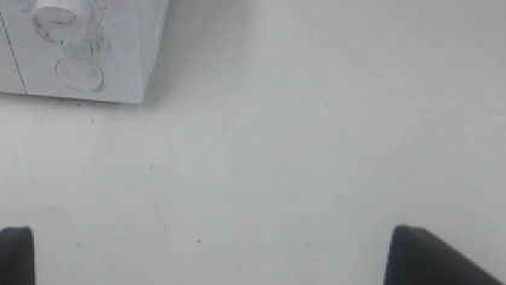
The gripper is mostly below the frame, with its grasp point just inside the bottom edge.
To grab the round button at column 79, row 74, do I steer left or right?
Left, judging by the image.
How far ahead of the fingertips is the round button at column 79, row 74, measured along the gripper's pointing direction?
Approximately 33.3 cm.
